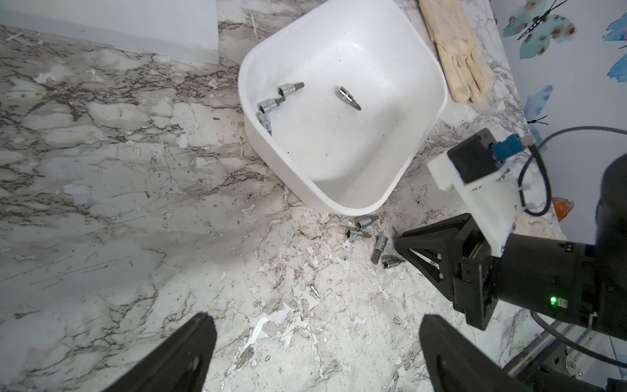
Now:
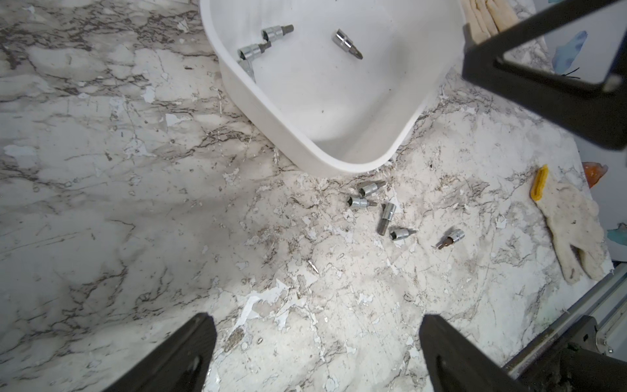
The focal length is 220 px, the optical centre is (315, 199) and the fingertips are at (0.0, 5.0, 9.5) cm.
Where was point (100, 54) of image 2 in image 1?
[145, 108]
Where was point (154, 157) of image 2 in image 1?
[184, 194]
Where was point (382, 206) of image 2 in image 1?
[375, 238]
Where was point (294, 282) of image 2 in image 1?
[298, 305]
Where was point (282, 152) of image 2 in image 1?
[291, 190]
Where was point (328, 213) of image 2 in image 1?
[328, 244]
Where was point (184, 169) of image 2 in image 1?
[209, 205]
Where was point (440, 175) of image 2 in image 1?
[426, 210]
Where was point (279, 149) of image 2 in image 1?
[289, 187]
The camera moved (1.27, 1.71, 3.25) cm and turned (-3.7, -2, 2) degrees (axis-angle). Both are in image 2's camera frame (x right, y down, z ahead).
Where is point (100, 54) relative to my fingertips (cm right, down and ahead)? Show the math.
In image 1: (145, 108)
Lens distortion: small
Corrected for the turn = (145, 108) rotated by (3.7, 2, -2) degrees = (149, 100)
Disparity in x = 149 - 100 = 49 px
Pixels from centre = 149 - 315 = -166 px
Depth = (focal length · move right - pixels from centre · move ahead) / disparity = (220 · 1.27 - (-166) · 3.25) / 49 = (279.4 - (-539.5)) / 49 = 818.9 / 49 = 16.7 cm
Right of the camera ≈ -16.4 cm
Down from the camera ≈ -10.4 cm
From the fingertips = (right, down, depth) - fingertips = (-16.4, -10.4, 16.7) - (0.0, 5.0, 9.5) = (-16.4, -15.4, 7.2) cm
Between the fingers? no
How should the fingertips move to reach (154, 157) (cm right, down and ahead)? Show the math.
In image 1: (184, 194)
Lens distortion: small
Corrected for the turn = (184, 194) rotated by (3.7, 2, -2) degrees = (194, 184)
Disparity in x = 194 - 154 = 40 px
Pixels from centre = 194 - 315 = -121 px
Depth = (focal length · move right - pixels from centre · move ahead) / disparity = (220 · 1.27 - (-121) · 3.25) / 40 = (279.4 - (-393.25)) / 40 = 672.65 / 40 = 16.8 cm
Right of the camera ≈ -12.4 cm
Down from the camera ≈ -3.0 cm
From the fingertips = (right, down, depth) - fingertips = (-12.4, -3.0, 16.8) - (0.0, 5.0, 9.5) = (-12.4, -8.0, 7.3) cm
Between the fingers? no
